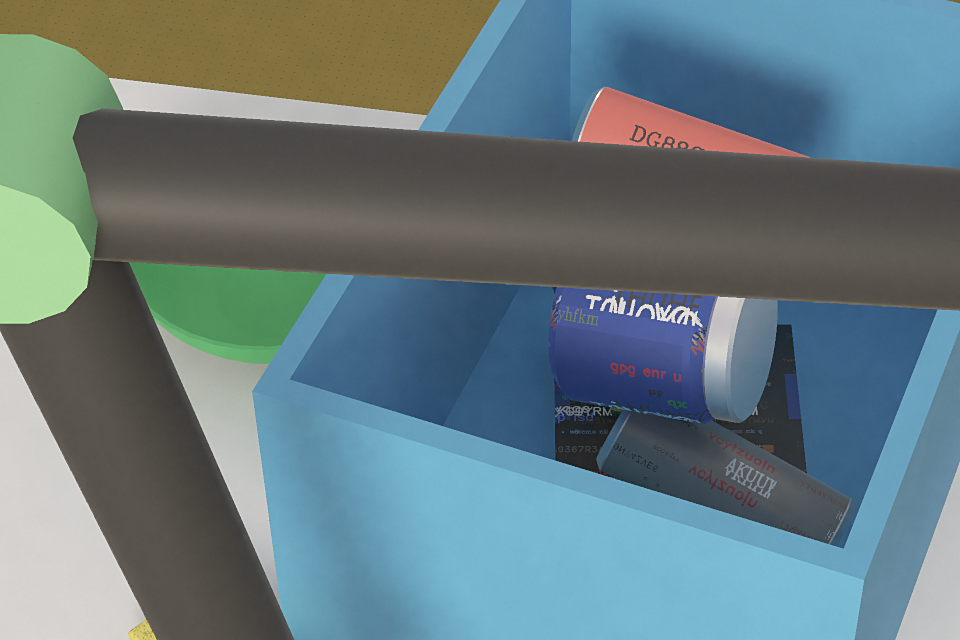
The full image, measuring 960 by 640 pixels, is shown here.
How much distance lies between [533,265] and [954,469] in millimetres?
631

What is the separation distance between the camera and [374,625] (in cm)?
124.4

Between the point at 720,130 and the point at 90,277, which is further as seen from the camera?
the point at 720,130

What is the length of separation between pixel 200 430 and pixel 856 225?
0.820ft

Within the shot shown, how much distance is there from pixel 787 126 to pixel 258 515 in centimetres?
38.5

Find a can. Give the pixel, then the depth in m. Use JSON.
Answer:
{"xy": [722, 475], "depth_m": 1.279}

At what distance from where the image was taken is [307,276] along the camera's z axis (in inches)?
58.86

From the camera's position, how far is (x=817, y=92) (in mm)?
1395

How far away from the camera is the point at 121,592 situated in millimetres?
1336

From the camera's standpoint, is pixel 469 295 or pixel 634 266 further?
pixel 469 295

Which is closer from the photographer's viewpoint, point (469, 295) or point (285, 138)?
point (285, 138)

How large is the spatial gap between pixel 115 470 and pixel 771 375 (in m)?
0.64

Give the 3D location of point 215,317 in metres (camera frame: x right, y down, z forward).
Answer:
(-0.161, -0.002, 1.471)

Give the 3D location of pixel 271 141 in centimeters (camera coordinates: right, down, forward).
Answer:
(-6.8, -5.8, 78.0)

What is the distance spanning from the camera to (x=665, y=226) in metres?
0.80

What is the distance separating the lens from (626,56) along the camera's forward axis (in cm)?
143.4

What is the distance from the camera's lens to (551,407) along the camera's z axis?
1419mm

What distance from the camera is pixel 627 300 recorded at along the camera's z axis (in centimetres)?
122.5
